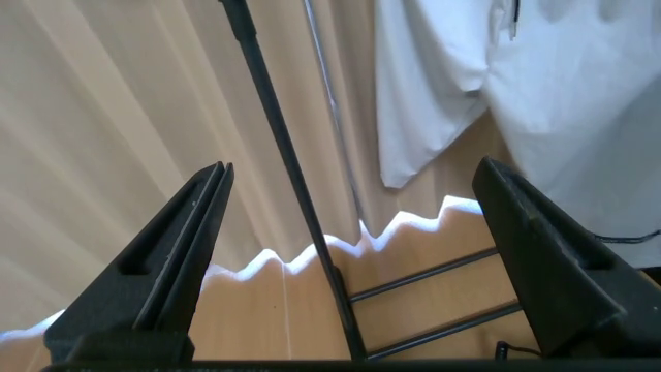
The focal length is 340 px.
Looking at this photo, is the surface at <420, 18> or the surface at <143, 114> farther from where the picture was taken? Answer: Given the surface at <420, 18> and the surface at <143, 114>, the farther one from the lens is the surface at <143, 114>.
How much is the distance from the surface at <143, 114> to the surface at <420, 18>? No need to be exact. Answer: The segment joining the surface at <143, 114> and the surface at <420, 18> has a length of 22 inches.
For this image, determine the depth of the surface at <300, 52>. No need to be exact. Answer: The surface at <300, 52> has a depth from the camera of 27 inches.
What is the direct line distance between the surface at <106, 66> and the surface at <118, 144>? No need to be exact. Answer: From the surface at <106, 66> to the surface at <118, 144> it is 9 inches.
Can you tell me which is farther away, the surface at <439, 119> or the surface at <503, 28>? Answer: Of the surface at <439, 119> and the surface at <503, 28>, the more distant from the viewpoint is the surface at <439, 119>.
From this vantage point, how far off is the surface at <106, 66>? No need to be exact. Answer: The surface at <106, 66> appears at a camera distance of 25 inches.
